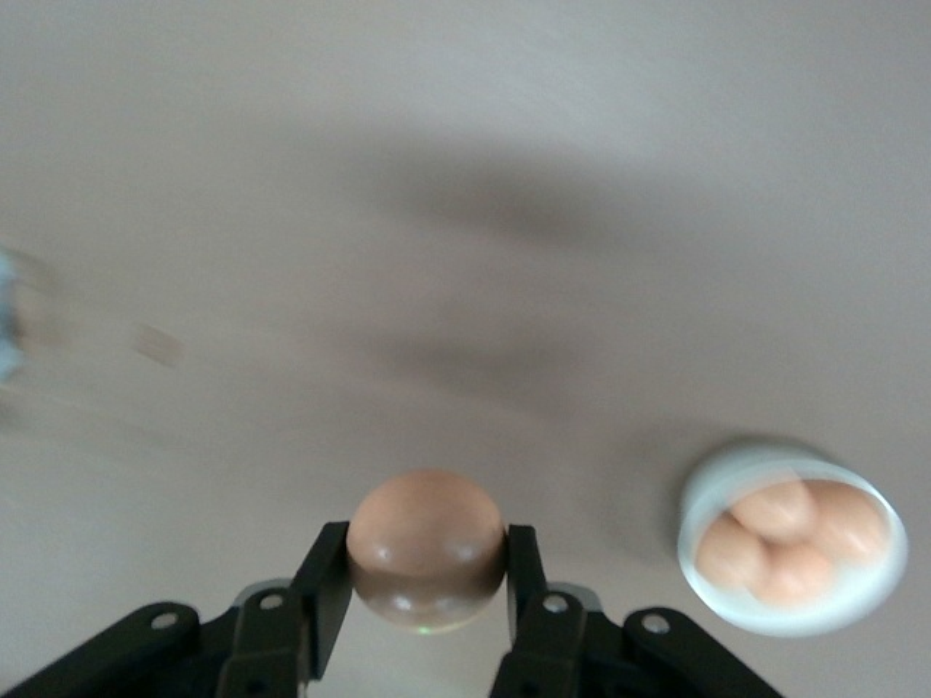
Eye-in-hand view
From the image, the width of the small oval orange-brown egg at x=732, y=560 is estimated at 4.3cm.
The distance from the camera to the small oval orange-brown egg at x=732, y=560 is 33.3cm.
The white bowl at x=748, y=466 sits 33.4cm from the camera.
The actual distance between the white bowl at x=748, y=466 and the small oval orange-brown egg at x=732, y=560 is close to 5.7cm.
